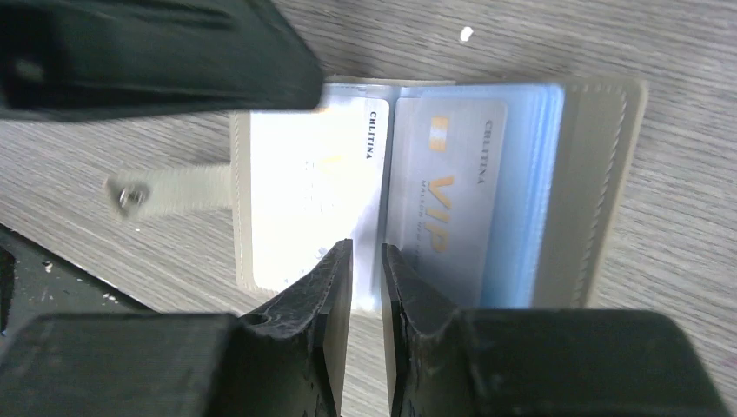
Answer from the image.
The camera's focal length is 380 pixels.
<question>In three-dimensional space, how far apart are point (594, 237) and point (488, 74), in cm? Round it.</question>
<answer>7 centimetres</answer>
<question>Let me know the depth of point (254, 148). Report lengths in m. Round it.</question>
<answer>0.17 metres</answer>
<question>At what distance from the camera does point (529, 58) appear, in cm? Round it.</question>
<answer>13 centimetres</answer>
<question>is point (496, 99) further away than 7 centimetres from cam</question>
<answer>yep</answer>
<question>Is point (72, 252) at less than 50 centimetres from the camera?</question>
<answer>yep</answer>
